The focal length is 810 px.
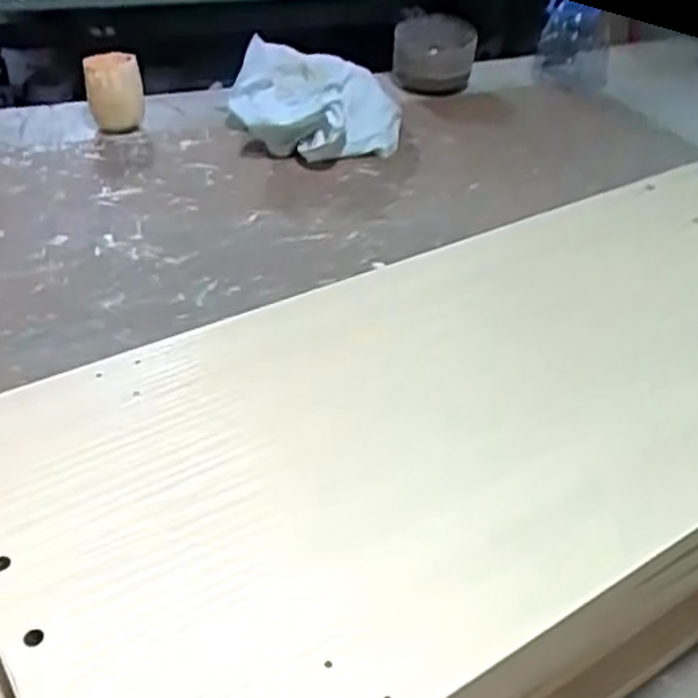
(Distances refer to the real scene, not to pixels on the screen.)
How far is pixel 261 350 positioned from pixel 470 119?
0.731 m

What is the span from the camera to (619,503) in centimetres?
29.8

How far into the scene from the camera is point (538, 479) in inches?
11.75

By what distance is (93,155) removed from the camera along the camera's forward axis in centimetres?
87.6

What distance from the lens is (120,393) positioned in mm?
329

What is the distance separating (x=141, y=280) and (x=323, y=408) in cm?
42.1

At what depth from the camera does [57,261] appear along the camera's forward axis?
2.265ft

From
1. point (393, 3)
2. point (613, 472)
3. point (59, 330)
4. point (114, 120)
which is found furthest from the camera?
point (393, 3)

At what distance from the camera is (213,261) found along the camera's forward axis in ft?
2.350

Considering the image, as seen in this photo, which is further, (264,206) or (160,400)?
(264,206)

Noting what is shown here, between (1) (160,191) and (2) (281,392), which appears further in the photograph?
(1) (160,191)

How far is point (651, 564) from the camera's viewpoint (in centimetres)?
28.6

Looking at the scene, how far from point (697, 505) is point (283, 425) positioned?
0.517 ft

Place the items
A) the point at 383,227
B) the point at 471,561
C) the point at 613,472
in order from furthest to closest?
1. the point at 383,227
2. the point at 613,472
3. the point at 471,561

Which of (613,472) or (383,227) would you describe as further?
(383,227)

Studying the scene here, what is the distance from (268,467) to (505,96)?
0.874 meters

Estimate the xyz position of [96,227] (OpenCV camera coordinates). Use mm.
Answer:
(-237, -113, 762)

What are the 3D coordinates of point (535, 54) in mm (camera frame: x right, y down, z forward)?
(248, -391, 1084)

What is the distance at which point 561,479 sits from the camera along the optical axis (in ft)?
0.985

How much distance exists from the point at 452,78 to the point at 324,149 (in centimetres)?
29.6

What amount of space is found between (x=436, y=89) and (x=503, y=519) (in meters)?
0.858

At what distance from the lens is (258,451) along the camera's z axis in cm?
30.7

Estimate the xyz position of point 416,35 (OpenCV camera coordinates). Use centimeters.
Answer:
(8.4, -39.3, 102.4)
